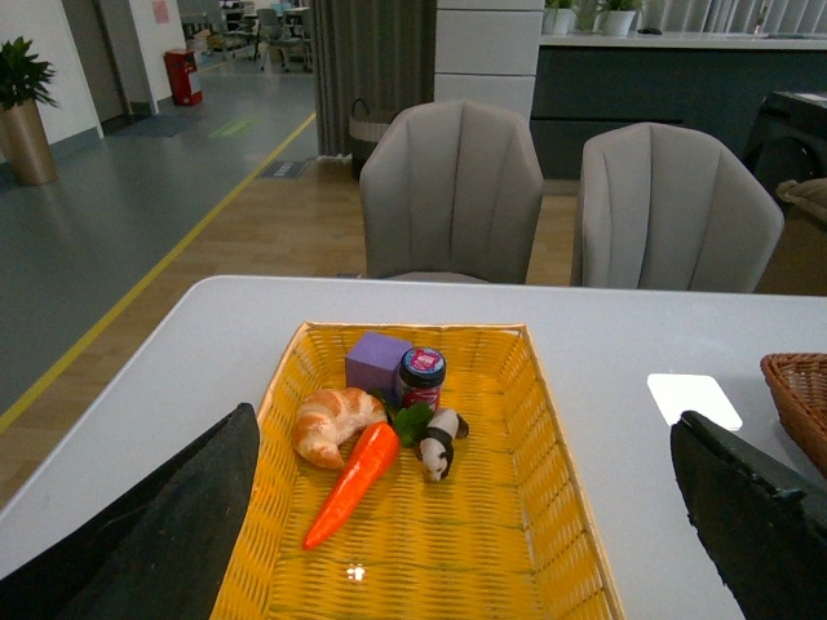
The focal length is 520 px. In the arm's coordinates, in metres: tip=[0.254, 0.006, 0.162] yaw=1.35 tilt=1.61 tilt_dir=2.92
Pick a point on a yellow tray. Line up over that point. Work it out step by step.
Yellow tray: at (517, 516)
Going straight down, the gripper lands: below the image
Offset right in the image ≈ 0.097 m
Offset up in the image ≈ 0.251 m
Image right, in the arm's axes = (cos(yaw), sin(yaw)) = (cos(1.35), sin(1.35)) = (0.219, 0.976)
Image up, in the arm's axes = (-sin(yaw), cos(yaw)) = (-0.976, 0.219)
Move = offset right × image right + offset up × image up = 0.097 × (0.219, 0.976) + 0.251 × (-0.976, 0.219) = (-0.224, 0.150) m
Target = tip + move = (0.254, 0.006) + (-0.224, 0.150) = (0.030, 0.156) m
Length of the move = √((-0.224)² + 0.150²) = 0.270 m
Lined up to begin with (within 0.02 m)? 0.270 ≥ 0.02, so no
